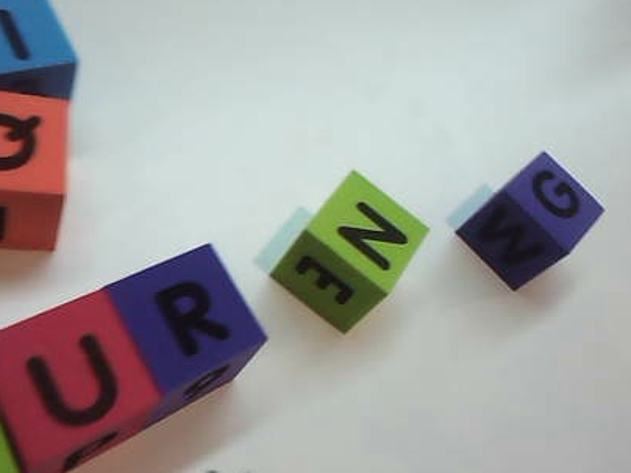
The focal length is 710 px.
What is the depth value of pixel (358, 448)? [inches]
Looks like 13.5 inches.
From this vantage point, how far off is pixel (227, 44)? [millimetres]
Pixel (227, 44) sits about 443 millimetres away.
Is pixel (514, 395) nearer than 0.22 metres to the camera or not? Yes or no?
No
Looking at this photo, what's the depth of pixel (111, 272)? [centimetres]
Close to 33.8 centimetres.
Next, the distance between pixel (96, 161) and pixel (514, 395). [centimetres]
I'd say 25.7 centimetres.
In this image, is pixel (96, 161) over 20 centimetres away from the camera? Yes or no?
Yes
